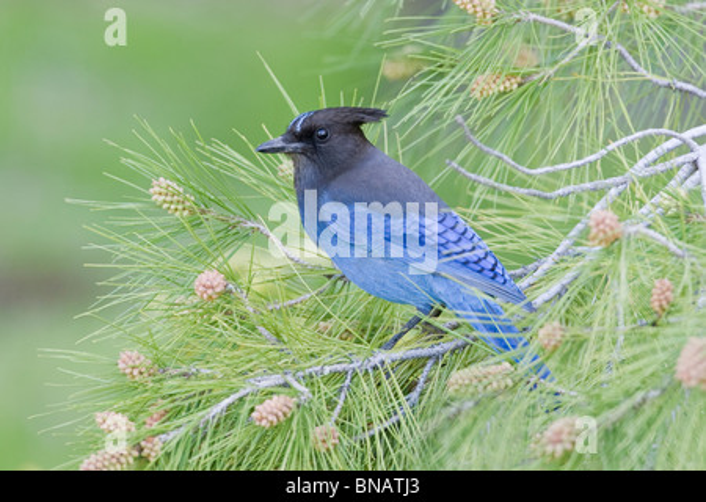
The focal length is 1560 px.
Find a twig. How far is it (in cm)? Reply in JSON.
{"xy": [323, 372], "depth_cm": 102.6}
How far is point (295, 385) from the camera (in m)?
0.995
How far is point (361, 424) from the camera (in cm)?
100.9
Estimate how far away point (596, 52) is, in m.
1.159
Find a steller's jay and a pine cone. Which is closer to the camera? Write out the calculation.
Steller's jay: pixel (396, 229), depth ≈ 123.2 cm
Pine cone: pixel (482, 378), depth ≈ 96.2 cm
Comparison: 96.2 < 123.2
Closer to the camera: pine cone
